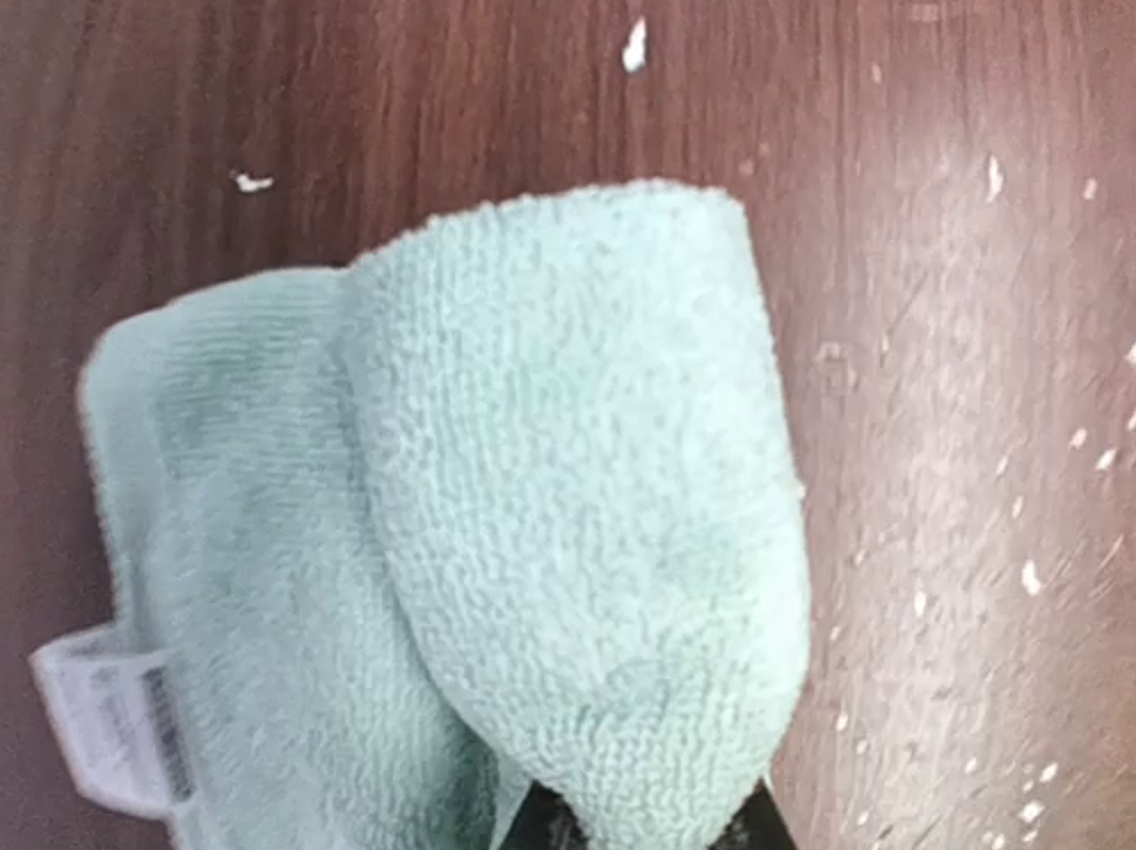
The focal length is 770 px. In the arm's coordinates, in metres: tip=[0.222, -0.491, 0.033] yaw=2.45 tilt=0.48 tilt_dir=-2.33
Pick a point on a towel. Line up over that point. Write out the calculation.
Towel: at (449, 499)
Where the gripper would land: (647, 789)
Gap right in the picture: about -0.024 m
Gap up in the picture: about 0.040 m
Picture right, in the arm's axes = (cos(yaw), sin(yaw)) = (cos(2.45), sin(2.45)) = (-0.770, 0.638)
Picture up, in the arm's axes = (-sin(yaw), cos(yaw)) = (-0.638, -0.770)
Move = gap right * picture right + gap up * picture up = -0.024 * (-0.770, 0.638) + 0.040 * (-0.638, -0.770) = (-0.007, -0.046) m
New position = tip + move = (0.222, -0.491) + (-0.007, -0.046) = (0.215, -0.537) m
Distance to move = sqrt((-0.007)^2 + (-0.046)^2) = 0.047 m
Lined up before the move (within 0.02 m)? 0.047 >= 0.02, so no
